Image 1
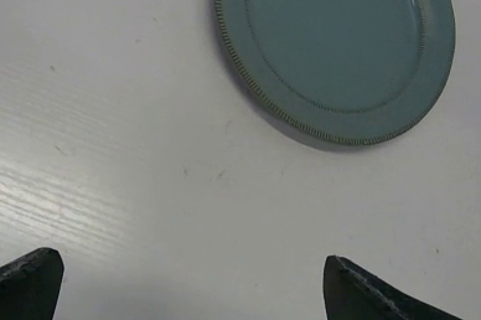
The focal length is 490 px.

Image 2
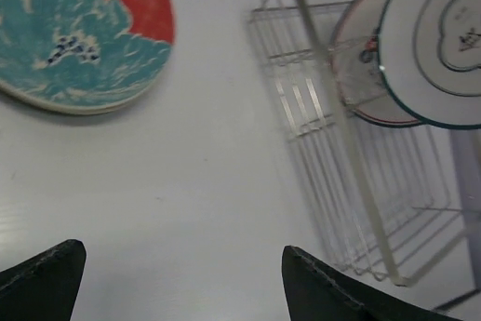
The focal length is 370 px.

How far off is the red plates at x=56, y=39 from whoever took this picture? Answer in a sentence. From the lens, the red plates at x=56, y=39 is about 12.7 inches away.
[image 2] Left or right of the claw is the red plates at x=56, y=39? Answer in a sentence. To center on the red plates at x=56, y=39, the arm must translate left.
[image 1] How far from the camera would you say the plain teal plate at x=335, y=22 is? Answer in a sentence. The estimated depth of the plain teal plate at x=335, y=22 from the camera is 15.2 inches.
